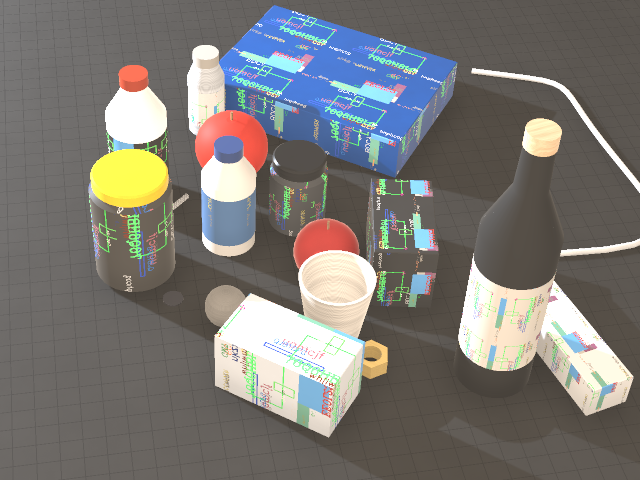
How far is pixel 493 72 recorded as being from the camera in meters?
1.594

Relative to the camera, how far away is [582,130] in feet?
5.000

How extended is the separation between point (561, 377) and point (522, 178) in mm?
259

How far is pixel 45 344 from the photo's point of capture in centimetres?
122.7

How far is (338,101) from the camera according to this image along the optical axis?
1.455 metres

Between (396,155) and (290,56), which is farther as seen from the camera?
(290,56)

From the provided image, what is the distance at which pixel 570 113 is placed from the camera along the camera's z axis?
1.548m

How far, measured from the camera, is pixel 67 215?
53.76 inches

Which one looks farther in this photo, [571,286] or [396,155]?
[396,155]

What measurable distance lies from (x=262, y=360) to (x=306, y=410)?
6.4 centimetres

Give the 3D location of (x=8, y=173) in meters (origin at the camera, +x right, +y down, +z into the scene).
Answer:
(-0.355, -0.076, 1.412)

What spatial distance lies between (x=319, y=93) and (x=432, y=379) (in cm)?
41.2

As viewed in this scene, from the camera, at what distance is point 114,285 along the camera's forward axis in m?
1.276

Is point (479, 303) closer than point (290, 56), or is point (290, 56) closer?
point (479, 303)

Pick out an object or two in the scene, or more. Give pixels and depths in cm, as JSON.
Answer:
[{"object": "nut", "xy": [377, 354], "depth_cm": 122.9}, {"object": "jar", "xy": [132, 220], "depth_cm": 120.9}]

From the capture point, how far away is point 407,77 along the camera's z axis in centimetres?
149.7

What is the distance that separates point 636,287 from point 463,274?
186mm

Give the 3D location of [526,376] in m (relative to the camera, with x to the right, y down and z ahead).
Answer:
(0.201, 0.133, 1.204)
